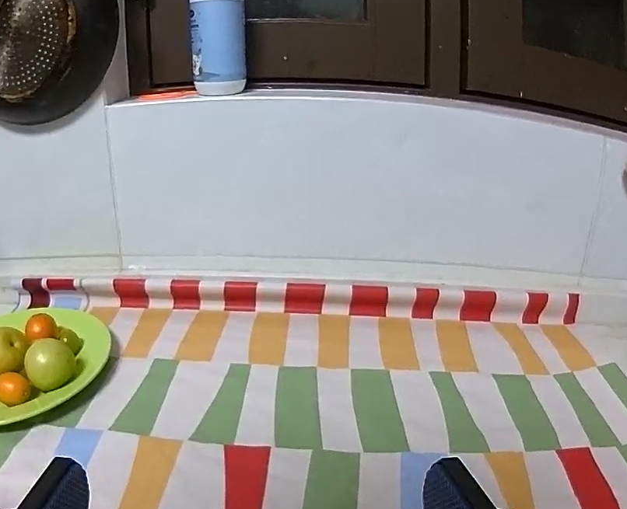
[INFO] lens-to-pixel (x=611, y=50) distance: 21in
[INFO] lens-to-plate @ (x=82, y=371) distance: 16in
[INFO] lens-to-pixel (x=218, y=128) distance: 20in
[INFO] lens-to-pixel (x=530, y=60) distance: 21in
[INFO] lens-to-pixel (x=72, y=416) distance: 14in
